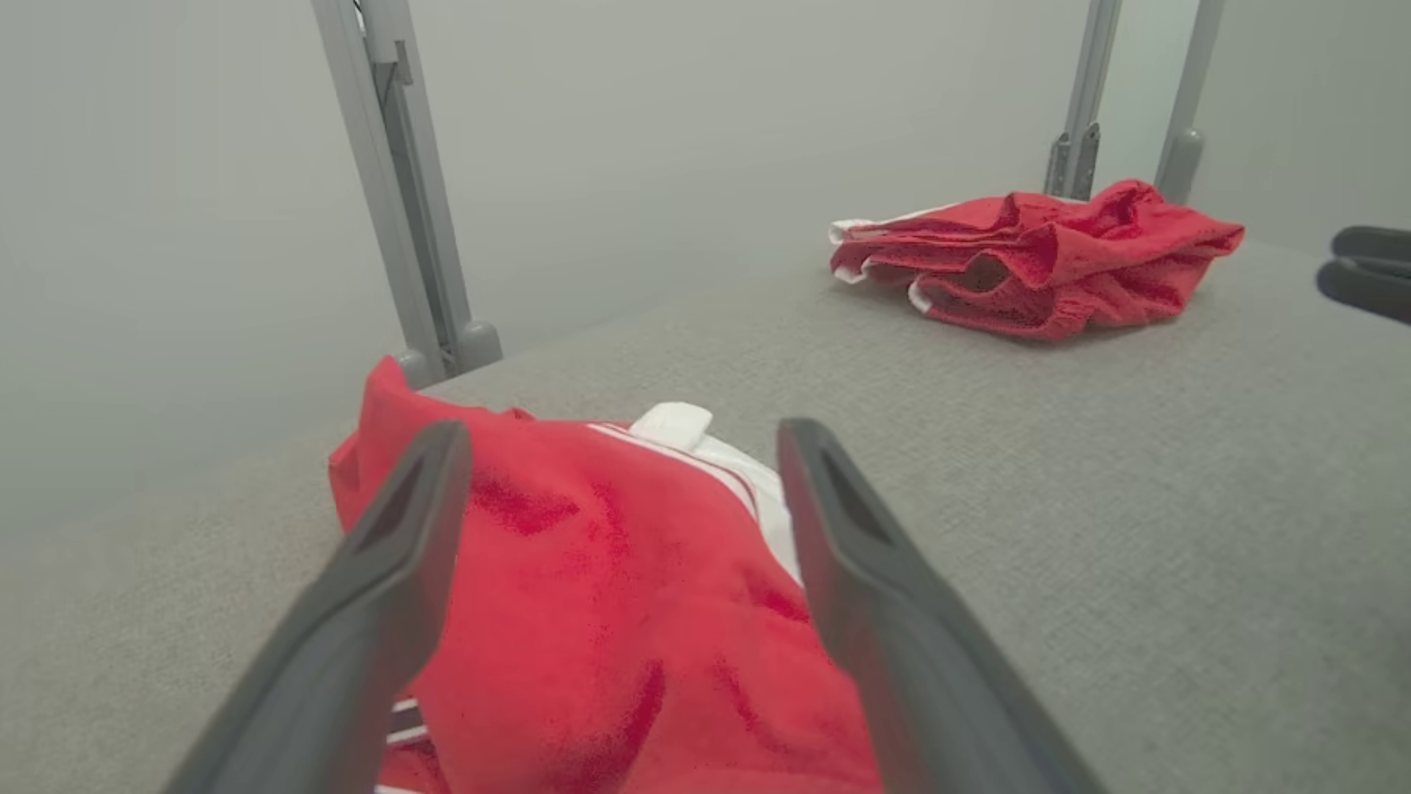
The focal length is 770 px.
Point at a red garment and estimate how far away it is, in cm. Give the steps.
Pixel: (1031, 250)
Opposite edges: (909, 281), (1240, 243)
Apparent span = √((1240 − 909)² + (281 − 243)²) = 333 px
Physical span ≈ 17.2 cm
Depth = focal length × physical span / apparent span = 770 × 17.2 / 333 = 39.8 cm
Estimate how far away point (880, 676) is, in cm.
7.4
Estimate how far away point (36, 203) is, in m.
0.518
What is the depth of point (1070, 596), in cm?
24.6
